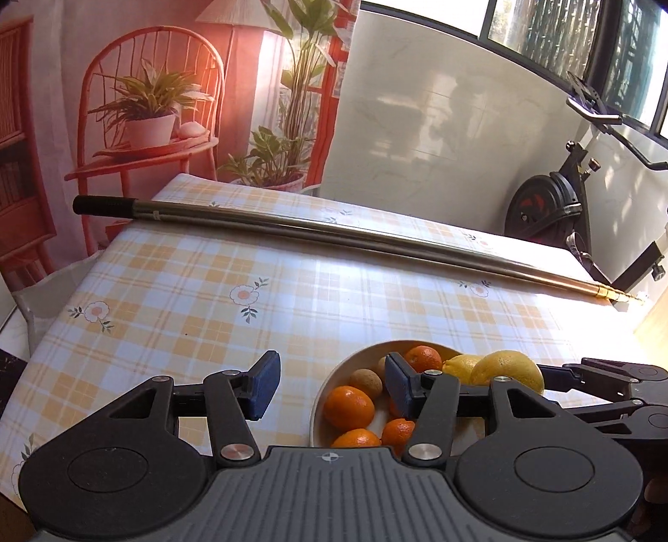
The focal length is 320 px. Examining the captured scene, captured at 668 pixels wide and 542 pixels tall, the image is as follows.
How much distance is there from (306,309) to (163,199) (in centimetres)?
32.5

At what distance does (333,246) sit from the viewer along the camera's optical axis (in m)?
0.439

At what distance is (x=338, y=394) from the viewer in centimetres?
22.4

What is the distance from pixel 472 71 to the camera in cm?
115.3

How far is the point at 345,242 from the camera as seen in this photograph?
43.4cm

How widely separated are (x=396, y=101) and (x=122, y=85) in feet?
3.642

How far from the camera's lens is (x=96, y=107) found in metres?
0.526

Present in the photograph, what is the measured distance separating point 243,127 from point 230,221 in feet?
2.076

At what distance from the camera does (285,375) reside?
269 millimetres

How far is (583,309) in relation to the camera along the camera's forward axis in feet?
1.481

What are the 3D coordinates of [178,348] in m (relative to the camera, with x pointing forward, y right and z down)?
(0.263, -0.143, 0.070)

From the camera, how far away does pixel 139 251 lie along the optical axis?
0.353 meters

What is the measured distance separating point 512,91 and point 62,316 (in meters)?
1.743

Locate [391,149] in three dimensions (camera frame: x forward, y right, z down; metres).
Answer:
(1.410, 0.272, -0.575)

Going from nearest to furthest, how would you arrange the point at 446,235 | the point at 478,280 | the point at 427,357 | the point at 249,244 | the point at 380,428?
the point at 380,428, the point at 427,357, the point at 249,244, the point at 478,280, the point at 446,235

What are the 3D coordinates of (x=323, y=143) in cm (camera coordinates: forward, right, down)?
(118.0, -3.9, -49.9)

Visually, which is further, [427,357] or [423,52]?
[423,52]

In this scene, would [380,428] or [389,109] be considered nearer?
[380,428]

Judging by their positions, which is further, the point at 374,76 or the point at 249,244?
the point at 374,76

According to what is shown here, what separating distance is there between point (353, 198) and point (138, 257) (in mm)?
1308

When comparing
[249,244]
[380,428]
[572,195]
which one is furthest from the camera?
[572,195]

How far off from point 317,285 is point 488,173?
1.460 m

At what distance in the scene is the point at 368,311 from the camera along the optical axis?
0.353 meters
